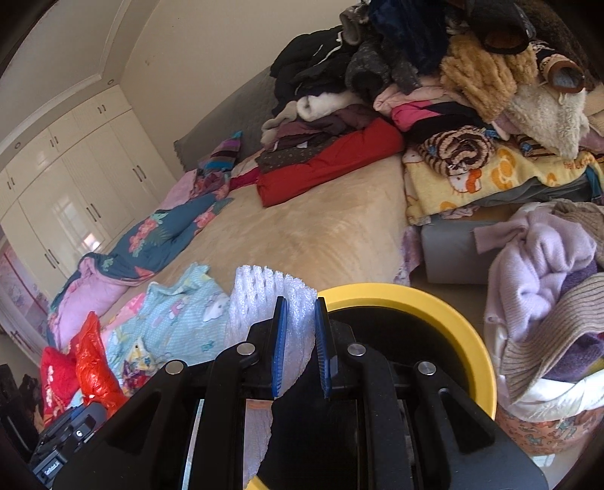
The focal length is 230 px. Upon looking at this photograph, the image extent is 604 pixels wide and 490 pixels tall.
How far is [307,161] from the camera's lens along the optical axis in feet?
2.31

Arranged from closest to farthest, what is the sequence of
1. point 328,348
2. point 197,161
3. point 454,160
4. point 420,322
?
point 328,348 < point 420,322 < point 454,160 < point 197,161

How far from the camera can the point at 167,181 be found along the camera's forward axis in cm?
268.9

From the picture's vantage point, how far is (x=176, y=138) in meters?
2.20

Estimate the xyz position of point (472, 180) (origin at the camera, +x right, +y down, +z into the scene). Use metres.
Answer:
(0.440, -0.171, 0.454)

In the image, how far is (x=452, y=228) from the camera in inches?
21.39

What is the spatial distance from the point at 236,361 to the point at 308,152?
747 millimetres

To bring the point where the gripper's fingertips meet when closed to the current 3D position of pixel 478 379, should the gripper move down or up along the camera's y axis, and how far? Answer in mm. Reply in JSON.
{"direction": "down", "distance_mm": 72}

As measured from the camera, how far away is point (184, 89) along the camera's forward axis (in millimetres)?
1653

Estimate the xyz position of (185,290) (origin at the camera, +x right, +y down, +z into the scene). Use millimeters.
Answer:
(-292, 109, 531)

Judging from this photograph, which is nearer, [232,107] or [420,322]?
[420,322]

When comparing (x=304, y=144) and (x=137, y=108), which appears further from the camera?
(x=137, y=108)

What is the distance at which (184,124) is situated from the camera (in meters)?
1.99

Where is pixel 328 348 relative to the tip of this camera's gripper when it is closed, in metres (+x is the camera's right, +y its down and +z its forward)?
(0.009, -0.001, -0.053)

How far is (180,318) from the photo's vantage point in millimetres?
448

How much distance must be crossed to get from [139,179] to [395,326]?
3202 mm

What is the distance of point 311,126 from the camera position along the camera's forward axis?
0.74 metres

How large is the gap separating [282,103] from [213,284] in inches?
30.60

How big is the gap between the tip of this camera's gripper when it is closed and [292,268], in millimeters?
292

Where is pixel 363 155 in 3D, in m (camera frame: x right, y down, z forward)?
(0.180, -0.266, 0.612)

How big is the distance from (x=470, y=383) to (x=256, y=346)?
18.8 centimetres

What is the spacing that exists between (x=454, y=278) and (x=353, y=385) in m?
0.68

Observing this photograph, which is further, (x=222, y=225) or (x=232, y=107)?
(x=232, y=107)

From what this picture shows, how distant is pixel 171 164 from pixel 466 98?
3.17 metres

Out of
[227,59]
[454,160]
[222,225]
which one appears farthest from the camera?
[227,59]

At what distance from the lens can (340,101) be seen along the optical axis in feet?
2.16

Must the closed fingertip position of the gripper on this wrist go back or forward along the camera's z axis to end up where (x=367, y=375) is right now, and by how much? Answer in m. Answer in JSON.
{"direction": "back", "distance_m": 0.068}
